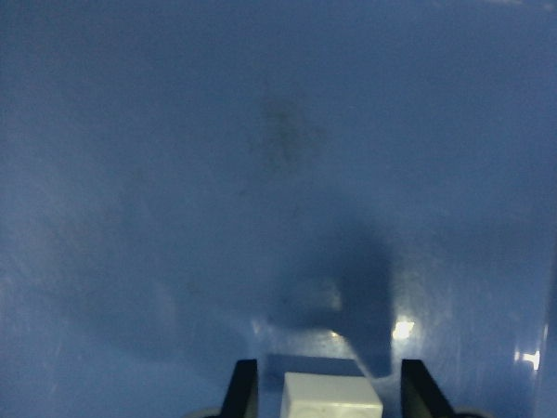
### how far r the fingers from the block
Answer in cm.
1.4 cm.

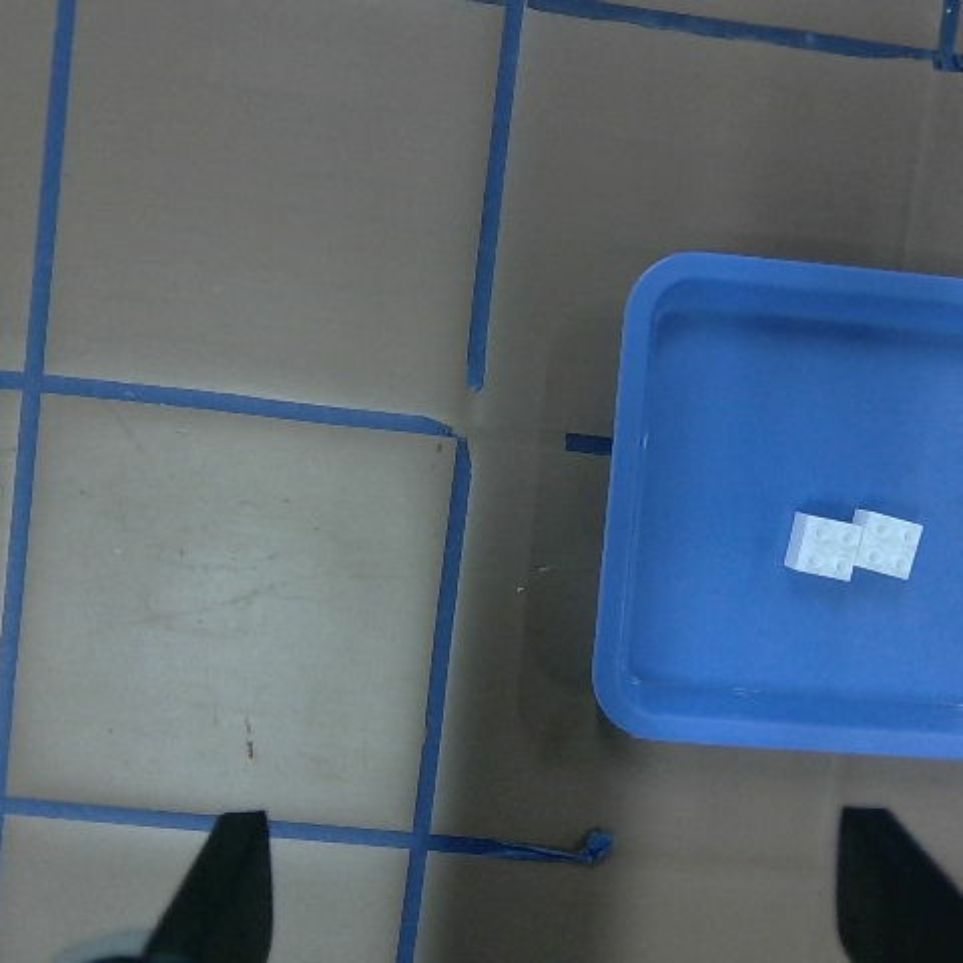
### how far r the fingers from the block at pixel 823,550
A) 23.2 cm B) 13.4 cm C) 69.7 cm D) 40.3 cm
D

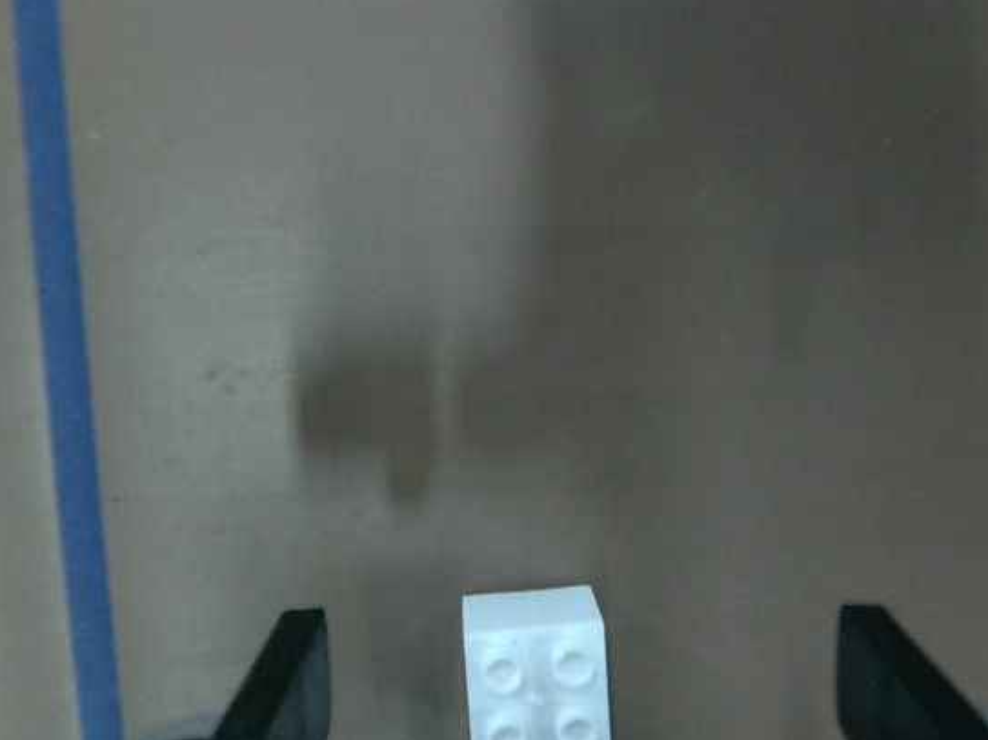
### how far r the fingers from the block
A) 6.6 cm B) 1.7 cm C) 4.2 cm D) 2.7 cm
C

